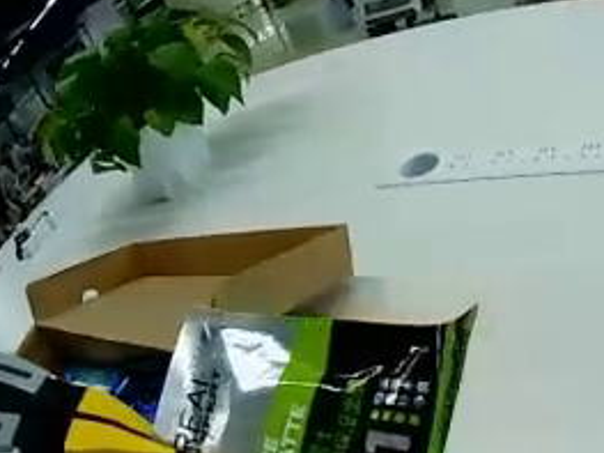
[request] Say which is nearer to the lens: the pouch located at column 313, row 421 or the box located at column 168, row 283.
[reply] the pouch
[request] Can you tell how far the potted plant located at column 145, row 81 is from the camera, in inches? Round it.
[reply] 26 in
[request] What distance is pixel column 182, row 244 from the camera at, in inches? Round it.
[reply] 19 in
